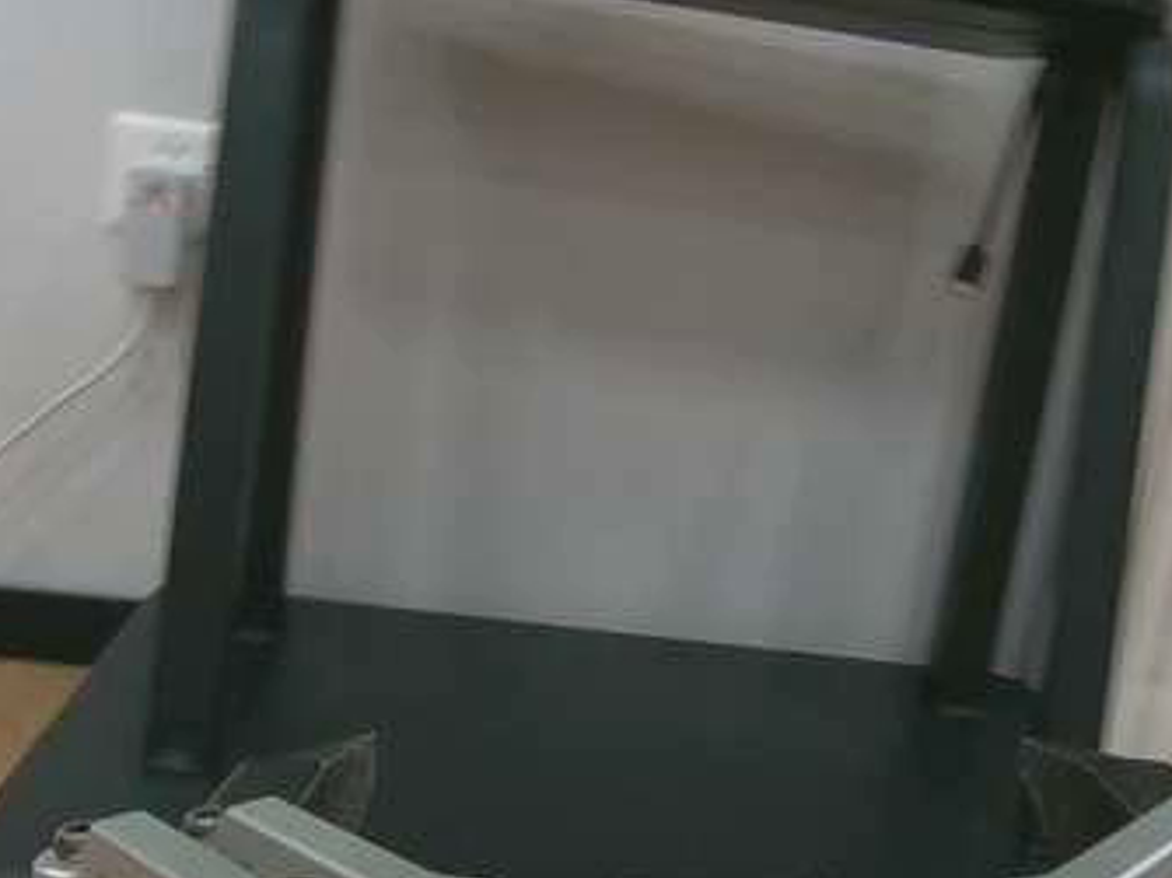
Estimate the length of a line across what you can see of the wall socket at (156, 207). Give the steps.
Physical span: about 12.5 cm
Edge pixels: (151, 288), (163, 117)
Span in the image = sqrt((163 - 151)^2 + (288 - 117)^2) = 171 px
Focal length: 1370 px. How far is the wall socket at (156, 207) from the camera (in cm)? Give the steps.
Depth = focal length * physical span / span in the image = 1370 * 12.5 / 171 = 100.1 cm
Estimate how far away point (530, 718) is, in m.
0.920
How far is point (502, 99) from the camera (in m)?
1.022
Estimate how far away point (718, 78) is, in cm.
103.6
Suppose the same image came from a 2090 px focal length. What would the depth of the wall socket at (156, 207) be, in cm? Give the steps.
Depth = focal length * physical span / span in the image = 2090 * 12.5 / 171 = 152.8 cm
